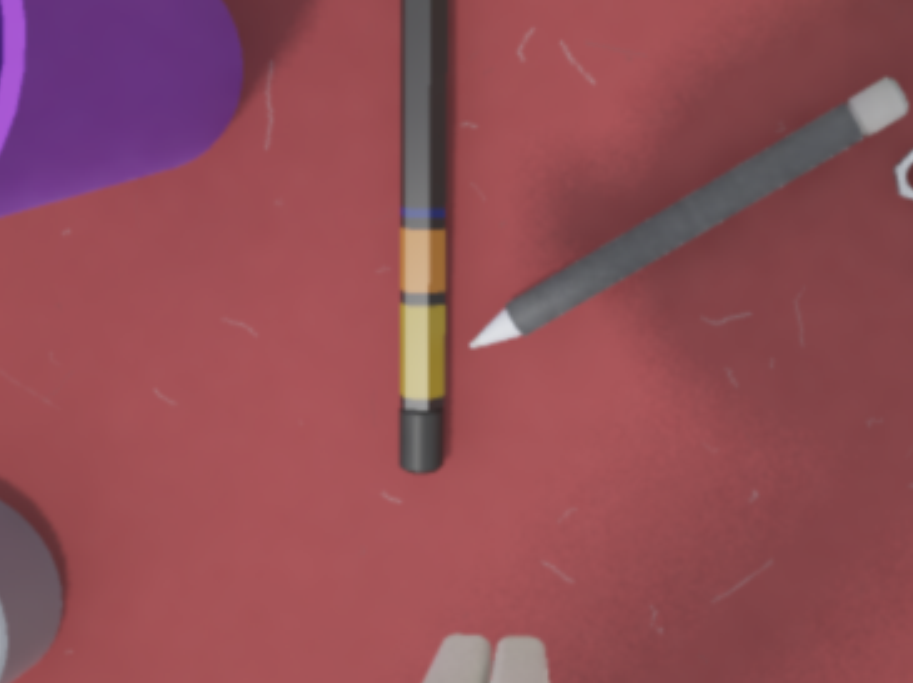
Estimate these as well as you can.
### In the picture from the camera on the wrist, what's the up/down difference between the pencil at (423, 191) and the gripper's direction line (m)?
Up 0.042 meters

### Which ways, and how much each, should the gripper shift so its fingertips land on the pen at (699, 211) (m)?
Right 0.033 meters, then up 0.038 meters, then forward 0.105 meters

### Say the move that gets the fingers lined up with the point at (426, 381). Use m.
Left 0.025 meters, then up 0.001 meters

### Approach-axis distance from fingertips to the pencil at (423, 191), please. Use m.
0.110 meters

